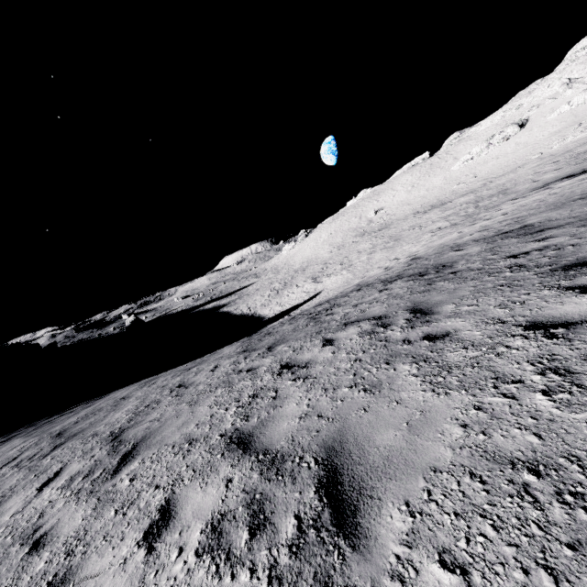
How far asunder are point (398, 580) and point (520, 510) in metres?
0.84

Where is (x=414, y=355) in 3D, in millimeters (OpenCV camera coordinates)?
(1710, 878, 4160)

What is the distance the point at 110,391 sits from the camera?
22609 millimetres

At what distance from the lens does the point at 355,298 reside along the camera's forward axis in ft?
35.4

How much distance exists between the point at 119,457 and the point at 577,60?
3340 inches

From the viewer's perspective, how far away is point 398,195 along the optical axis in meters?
68.7

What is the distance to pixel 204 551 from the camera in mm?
2432

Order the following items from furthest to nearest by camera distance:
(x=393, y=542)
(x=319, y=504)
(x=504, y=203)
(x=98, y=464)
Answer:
(x=504, y=203)
(x=98, y=464)
(x=319, y=504)
(x=393, y=542)

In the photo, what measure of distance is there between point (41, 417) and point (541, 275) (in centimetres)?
2647

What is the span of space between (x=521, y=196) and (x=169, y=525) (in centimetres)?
2732

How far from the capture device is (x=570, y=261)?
498cm

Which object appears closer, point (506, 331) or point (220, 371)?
point (506, 331)

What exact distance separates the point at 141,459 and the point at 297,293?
41.3 meters

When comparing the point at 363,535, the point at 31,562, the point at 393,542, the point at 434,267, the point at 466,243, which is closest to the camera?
the point at 393,542

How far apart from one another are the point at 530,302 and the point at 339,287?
27.8m

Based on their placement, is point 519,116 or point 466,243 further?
point 519,116

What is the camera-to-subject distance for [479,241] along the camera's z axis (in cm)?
1068

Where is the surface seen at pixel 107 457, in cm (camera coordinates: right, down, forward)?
(-332, 293, 525)

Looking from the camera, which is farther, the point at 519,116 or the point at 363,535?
the point at 519,116

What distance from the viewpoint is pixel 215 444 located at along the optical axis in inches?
160

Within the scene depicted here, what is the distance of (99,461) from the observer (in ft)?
17.1

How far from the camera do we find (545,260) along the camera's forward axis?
18.3 feet

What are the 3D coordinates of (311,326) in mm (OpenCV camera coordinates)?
(565, 1028, 9266)
